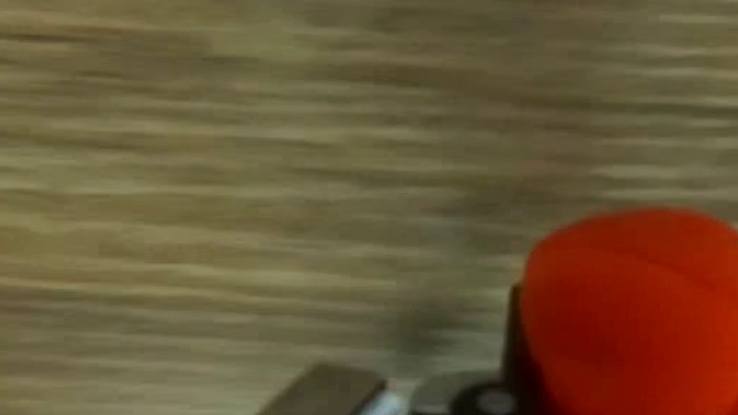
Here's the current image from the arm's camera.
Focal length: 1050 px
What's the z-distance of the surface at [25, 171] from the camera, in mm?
Roughly 180 mm from the viewpoint.
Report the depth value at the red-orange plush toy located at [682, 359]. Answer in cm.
The depth is 12.7 cm.
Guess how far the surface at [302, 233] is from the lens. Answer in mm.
Somewhere near 183 mm.
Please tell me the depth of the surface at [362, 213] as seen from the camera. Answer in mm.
Maybe 182 mm.
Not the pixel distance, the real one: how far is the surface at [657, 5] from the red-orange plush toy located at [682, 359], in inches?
About 2.6 in, straight-line.
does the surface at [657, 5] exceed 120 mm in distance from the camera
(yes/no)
Yes
